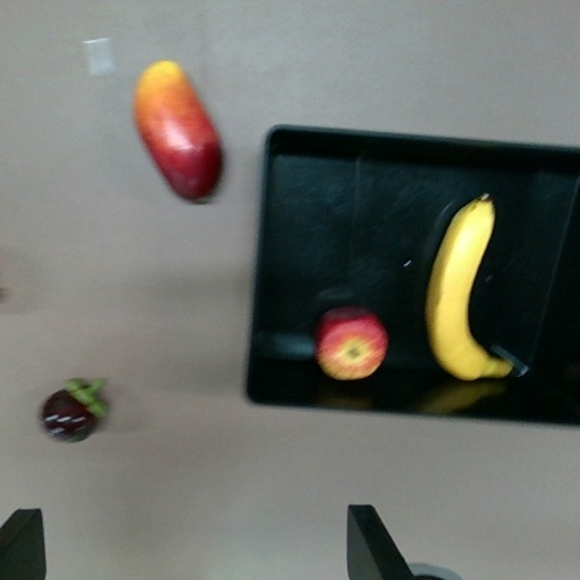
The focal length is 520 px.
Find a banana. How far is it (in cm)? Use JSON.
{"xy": [458, 352], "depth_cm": 51.7}
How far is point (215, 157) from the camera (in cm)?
46.1
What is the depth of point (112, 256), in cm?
53.3
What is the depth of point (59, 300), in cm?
54.9
